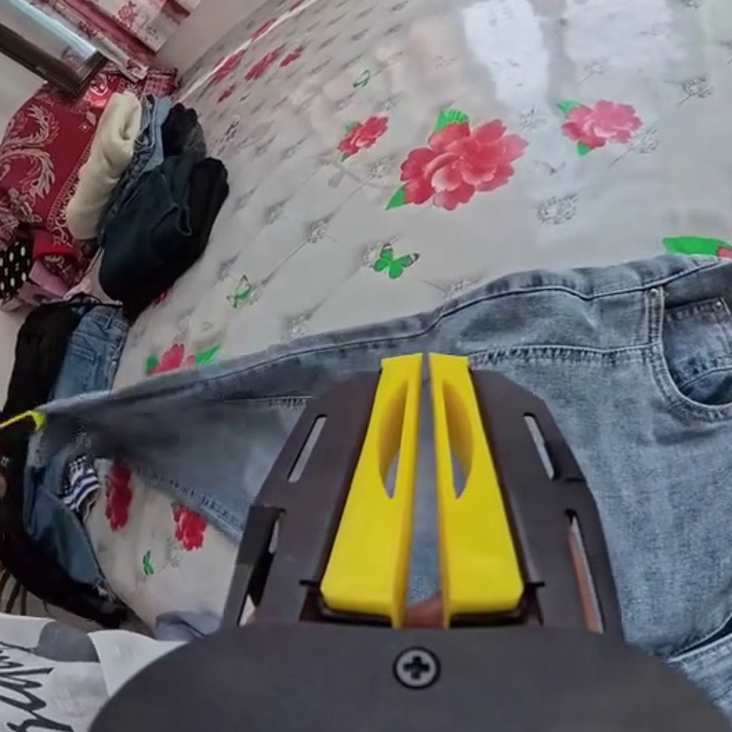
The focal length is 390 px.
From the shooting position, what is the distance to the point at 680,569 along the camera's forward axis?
0.597 ft

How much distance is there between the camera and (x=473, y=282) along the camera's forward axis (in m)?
0.361

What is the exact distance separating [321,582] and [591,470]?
0.243m

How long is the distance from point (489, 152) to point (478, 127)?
0.183 ft

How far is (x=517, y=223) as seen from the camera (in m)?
0.354

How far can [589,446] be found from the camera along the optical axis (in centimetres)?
24.4

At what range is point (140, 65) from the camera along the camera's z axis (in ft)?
4.736

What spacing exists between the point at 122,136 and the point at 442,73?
0.824 m

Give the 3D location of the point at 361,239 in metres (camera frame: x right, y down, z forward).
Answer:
(-0.008, -0.156, 0.469)

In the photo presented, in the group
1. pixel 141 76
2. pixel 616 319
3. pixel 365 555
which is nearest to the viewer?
pixel 365 555

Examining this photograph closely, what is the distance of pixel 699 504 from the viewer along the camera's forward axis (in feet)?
0.618

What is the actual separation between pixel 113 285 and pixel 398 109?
687 millimetres

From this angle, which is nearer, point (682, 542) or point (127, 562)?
point (682, 542)

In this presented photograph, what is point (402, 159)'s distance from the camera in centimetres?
48.0

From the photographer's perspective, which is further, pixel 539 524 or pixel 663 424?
pixel 663 424

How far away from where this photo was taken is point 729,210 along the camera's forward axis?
233mm

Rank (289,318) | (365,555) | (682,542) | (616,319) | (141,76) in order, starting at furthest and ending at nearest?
(141,76)
(289,318)
(616,319)
(682,542)
(365,555)

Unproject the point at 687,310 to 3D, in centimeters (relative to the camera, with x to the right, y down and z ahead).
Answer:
(23.6, -4.3, 22.4)

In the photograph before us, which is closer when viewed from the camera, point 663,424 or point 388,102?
point 663,424

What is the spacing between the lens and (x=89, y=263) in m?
1.413

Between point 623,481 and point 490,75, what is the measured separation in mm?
545

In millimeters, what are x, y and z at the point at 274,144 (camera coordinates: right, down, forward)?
(-196, -450, 717)

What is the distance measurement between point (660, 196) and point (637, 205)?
0.026 metres
